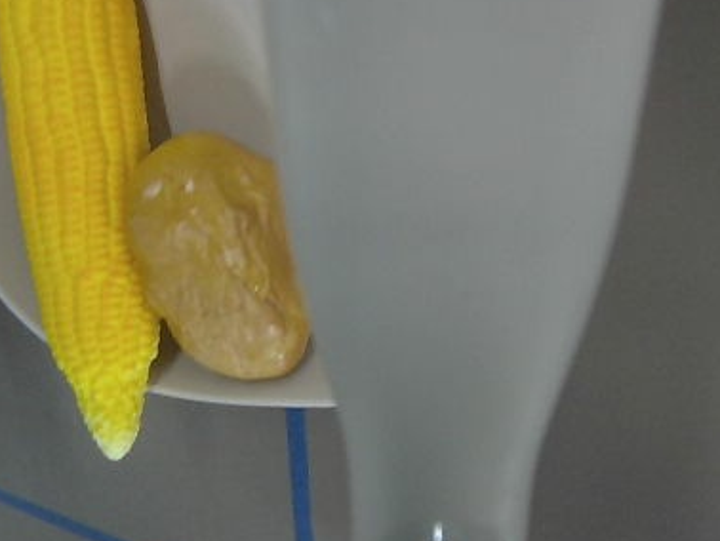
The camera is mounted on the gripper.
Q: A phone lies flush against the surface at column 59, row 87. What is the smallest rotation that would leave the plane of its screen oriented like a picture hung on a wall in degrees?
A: 48°.
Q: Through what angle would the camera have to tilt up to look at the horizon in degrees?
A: 51°.
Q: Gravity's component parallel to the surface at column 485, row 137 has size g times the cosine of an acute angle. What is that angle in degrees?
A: 49°.
